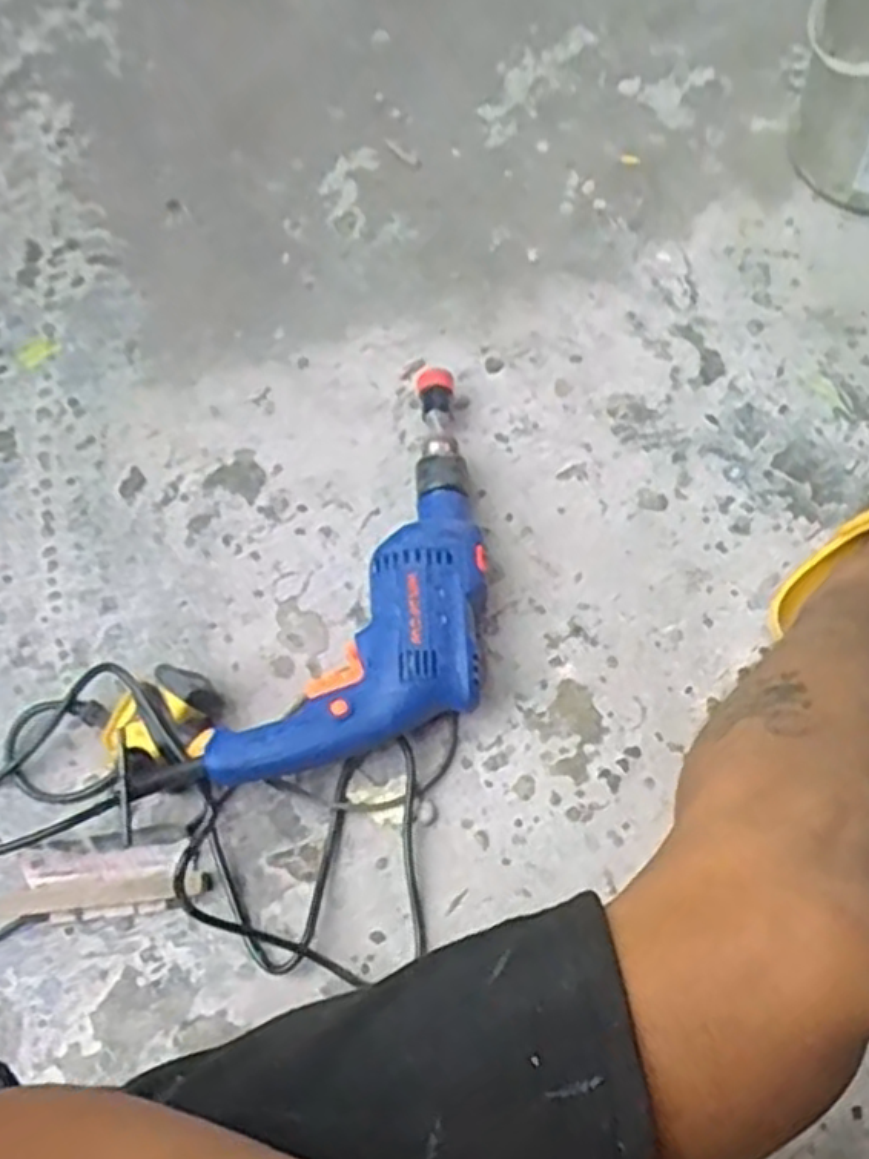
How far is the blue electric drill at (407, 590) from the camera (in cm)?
75.0
